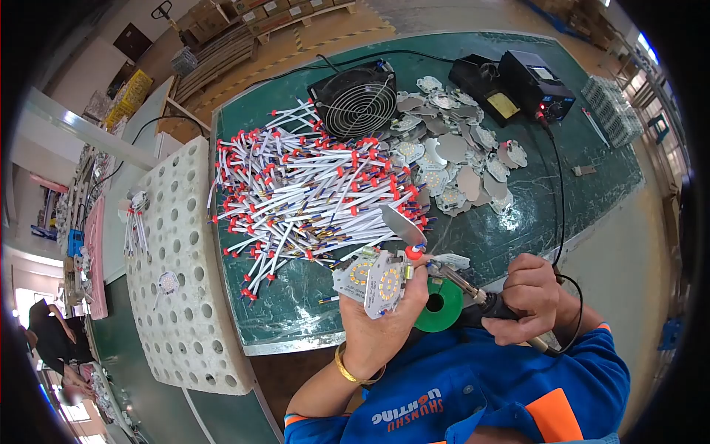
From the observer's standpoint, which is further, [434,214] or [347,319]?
[434,214]

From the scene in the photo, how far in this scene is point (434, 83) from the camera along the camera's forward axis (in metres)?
0.36

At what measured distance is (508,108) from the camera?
0.31 meters

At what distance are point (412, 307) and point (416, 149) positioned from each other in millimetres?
240

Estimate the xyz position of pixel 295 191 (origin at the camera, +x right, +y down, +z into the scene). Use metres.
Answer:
(-0.079, -0.049, 0.317)

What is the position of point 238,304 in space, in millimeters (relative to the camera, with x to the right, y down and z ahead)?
(-200, 140, 352)

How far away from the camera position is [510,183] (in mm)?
305

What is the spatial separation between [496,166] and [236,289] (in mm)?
491

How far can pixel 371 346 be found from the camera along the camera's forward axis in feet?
0.56

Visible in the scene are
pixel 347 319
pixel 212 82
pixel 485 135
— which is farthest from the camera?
pixel 212 82

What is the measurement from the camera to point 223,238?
387 millimetres

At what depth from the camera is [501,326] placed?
15.3cm

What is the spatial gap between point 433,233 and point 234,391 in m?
0.44

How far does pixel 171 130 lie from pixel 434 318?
103.98 inches

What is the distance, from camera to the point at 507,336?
5.69 inches

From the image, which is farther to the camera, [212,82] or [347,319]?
[212,82]

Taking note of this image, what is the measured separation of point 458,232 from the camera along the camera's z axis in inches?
12.19

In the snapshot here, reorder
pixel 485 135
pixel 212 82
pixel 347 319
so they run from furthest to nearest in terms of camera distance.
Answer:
pixel 212 82, pixel 485 135, pixel 347 319

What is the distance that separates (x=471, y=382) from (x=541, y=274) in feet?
0.48

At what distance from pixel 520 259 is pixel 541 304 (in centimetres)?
4.9

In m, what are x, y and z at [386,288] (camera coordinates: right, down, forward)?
(0.025, 0.043, 0.151)

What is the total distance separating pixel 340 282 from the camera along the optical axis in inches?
6.65
